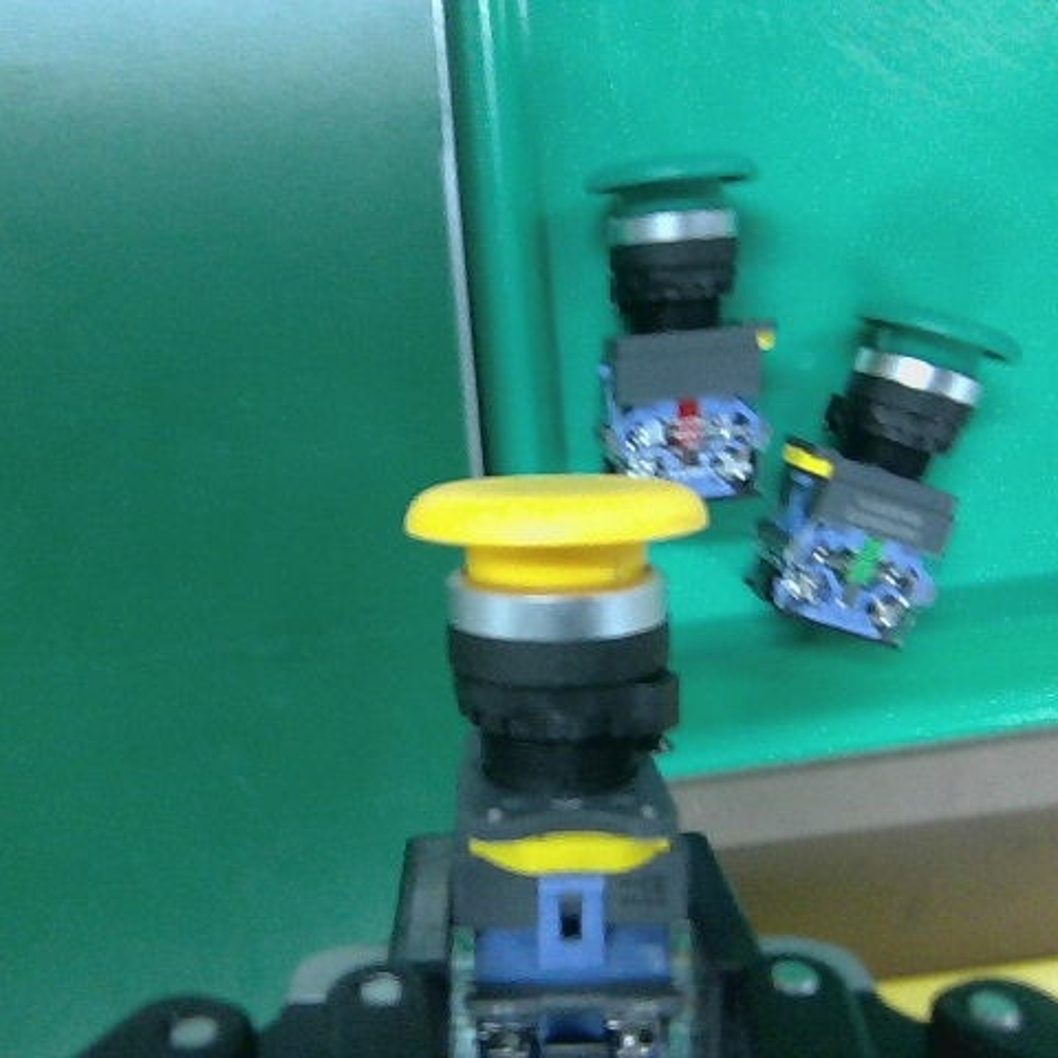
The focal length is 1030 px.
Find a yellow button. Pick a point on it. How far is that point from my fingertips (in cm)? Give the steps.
Where the fingertips would meet: pixel (555, 898), depth ≈ 16.0 cm
Yellow button: pixel (536, 534), depth ≈ 11.7 cm
Ahead = object depth - fingertip depth = 11.7 - 16.0 = -4.3 cm
Right of the fingertips ≈ -0.5 cm
Down from the fingertips ≈ -5.7 cm
Total distance = √(ahead² + right² + down²) = √((-4.3)² + (-0.5)² + (-5.7)²) = 7.2 cm
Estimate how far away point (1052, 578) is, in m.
0.270
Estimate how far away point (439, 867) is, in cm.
14.5
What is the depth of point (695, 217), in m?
0.225
